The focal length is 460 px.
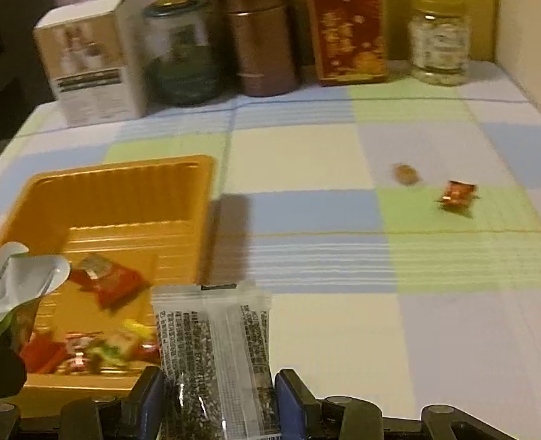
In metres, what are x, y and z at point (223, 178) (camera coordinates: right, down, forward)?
(-0.055, -0.049, 0.544)

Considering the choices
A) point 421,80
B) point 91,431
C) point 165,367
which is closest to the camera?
point 91,431

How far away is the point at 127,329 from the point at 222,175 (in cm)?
23.7

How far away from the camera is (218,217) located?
488 mm

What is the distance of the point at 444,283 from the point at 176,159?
0.288 metres

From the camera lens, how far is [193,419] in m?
0.126

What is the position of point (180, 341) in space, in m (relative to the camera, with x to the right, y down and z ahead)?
(-0.029, 0.039, 0.144)

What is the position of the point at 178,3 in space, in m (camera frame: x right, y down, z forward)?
(-0.128, -0.324, 0.627)

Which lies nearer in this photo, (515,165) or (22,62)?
(515,165)

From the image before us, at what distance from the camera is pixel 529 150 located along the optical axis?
1.744 feet

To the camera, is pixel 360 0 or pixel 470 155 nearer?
pixel 470 155

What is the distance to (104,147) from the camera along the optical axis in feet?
2.095

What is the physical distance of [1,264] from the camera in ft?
0.602

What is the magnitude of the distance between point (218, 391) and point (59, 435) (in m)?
0.063

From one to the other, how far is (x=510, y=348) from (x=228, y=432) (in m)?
0.291

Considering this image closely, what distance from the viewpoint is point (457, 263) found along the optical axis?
0.403 metres

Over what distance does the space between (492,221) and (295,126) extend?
29.1 cm

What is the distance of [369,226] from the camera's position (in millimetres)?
452

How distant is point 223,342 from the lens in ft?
0.473

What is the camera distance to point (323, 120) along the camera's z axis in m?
0.627

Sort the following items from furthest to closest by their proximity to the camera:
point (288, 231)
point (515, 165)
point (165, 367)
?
point (515, 165) > point (288, 231) > point (165, 367)

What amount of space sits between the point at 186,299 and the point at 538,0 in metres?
0.678

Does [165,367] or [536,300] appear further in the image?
[536,300]
